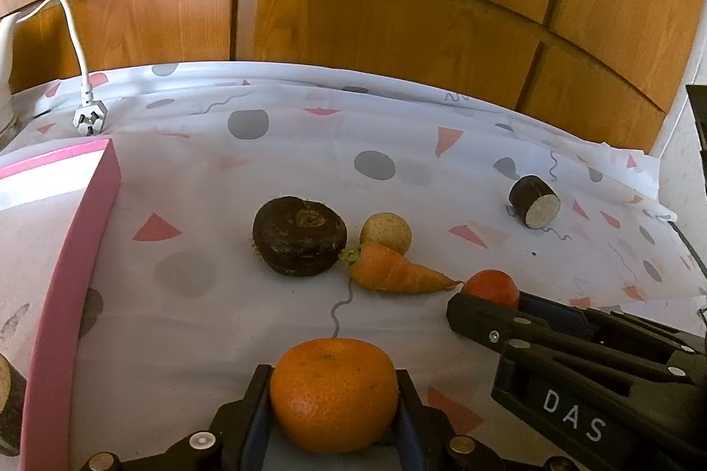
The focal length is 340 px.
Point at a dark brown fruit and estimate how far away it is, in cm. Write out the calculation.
Position in the image: (299, 238)
Opposite edges: (253, 227), (343, 248)
Size in the image = √((343 - 253)² + (248 - 227)²) = 92 px
Actual size ≈ 4.2 cm
Depth = focal length · actual size / size in the image = 340 · 4.2 / 92 = 15.5 cm
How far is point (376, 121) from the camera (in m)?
0.244
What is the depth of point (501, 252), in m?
0.199
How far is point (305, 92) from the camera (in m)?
0.307
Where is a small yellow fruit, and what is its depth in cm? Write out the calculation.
Position in the image: (383, 228)
Opposite edges: (363, 225), (411, 237)
Size in the image = √((411 - 363)² + (237 - 225)²) = 49 px
Actual size ≈ 2.5 cm
Depth = focal length · actual size / size in the image = 340 · 2.5 / 49 = 17.3 cm
